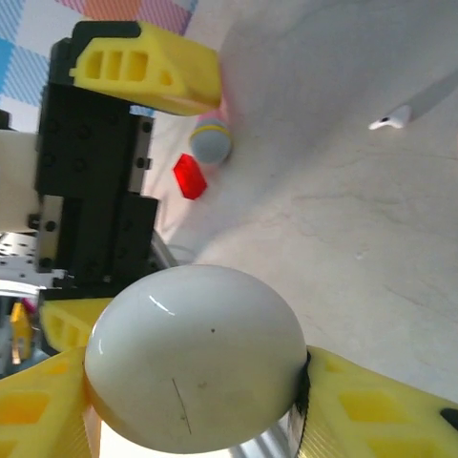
Does the red brick at (189, 176) need to move down or up in the image so that it reaches the white glossy oval charging case at (197, 358)?
Options: down | up
-> down
Is the red brick at (189, 176) supposed to come closer to the camera or go farther from the camera to get to the white glossy oval charging case at (197, 358)?
Options: closer | farther
-> closer
Does the red brick at (189, 176) come in wider than 2 cm?
Options: Yes | No
-> Yes
